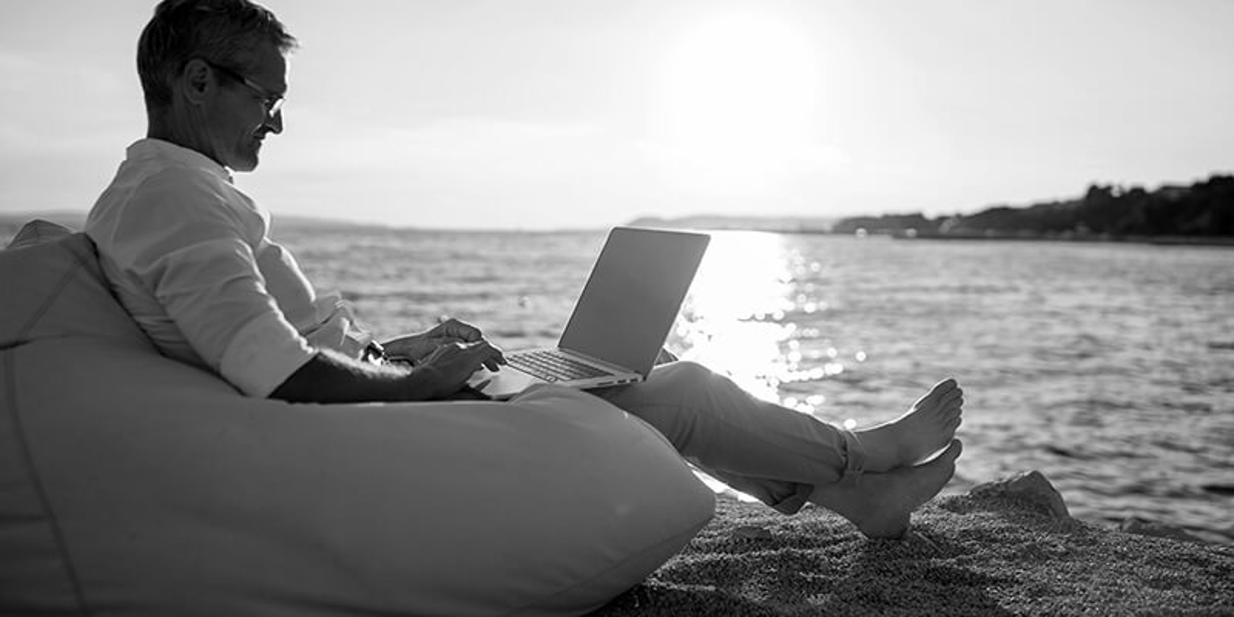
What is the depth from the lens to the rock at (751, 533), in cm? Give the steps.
Opposite edges: (731, 532), (771, 532)
True size across the line of sight ≈ 13.1 cm
Apparent size = 771 - 731 = 40 px
Focal length ≈ 1020 px
Depth = focal length · true size / apparent size = 1020 · 13.1 / 40 = 334.1 cm
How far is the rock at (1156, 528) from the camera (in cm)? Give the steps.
Opposite edges: (1119, 525), (1202, 539)
True size across the line of sight ≈ 33.5 cm
Apparent size = √((1202 - 1119)² + (539 - 525)²) = 84 px
Depth = focal length · true size / apparent size = 1020 · 33.5 / 84 = 406.8 cm
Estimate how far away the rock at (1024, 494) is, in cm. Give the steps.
Opposite edges: (967, 493), (1069, 513)
True size across the line of sight ≈ 40.2 cm
Apparent size = √((1069 - 967)² + (513 - 493)²) = 104 px
Depth = focal length · true size / apparent size = 1020 · 40.2 / 104 = 394.3 cm
